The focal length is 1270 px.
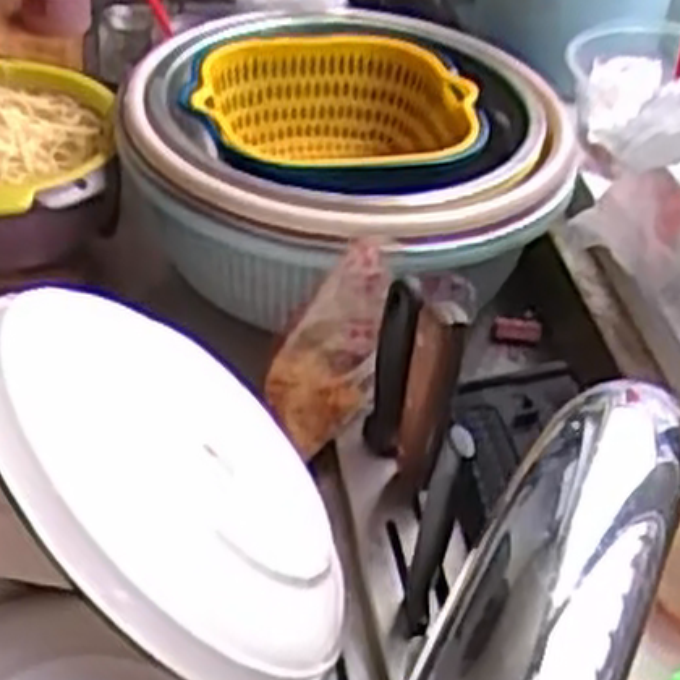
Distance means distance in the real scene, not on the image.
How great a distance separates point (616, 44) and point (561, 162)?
159 millimetres

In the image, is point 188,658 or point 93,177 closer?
point 188,658

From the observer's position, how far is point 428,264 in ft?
2.13

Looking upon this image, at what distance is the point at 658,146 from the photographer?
54.9cm

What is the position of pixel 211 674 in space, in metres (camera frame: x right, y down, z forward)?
(-0.045, 0.117, 0.439)

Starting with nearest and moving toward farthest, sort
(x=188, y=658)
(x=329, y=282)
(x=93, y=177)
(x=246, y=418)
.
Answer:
(x=188, y=658), (x=246, y=418), (x=329, y=282), (x=93, y=177)

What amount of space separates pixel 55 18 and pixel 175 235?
414 mm

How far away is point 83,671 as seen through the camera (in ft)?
1.49

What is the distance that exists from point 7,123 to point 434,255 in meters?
0.27

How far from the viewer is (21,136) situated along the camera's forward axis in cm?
72.8

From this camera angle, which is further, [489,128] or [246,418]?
[489,128]

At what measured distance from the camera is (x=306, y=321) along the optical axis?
24.85 inches

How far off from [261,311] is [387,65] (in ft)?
0.65

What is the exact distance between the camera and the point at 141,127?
700 millimetres

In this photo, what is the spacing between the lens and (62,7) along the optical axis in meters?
1.00

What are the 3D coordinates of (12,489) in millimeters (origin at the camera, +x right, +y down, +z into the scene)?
(-109, 50, 422)

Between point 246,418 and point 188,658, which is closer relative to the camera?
point 188,658

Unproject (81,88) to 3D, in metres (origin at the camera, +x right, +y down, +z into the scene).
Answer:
(-0.156, -0.152, 0.776)

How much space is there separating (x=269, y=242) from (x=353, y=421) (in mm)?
103

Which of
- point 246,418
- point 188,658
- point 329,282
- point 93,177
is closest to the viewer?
point 188,658

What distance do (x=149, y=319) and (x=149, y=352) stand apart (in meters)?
0.01

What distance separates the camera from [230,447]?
0.54 metres

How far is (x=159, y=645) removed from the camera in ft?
1.40
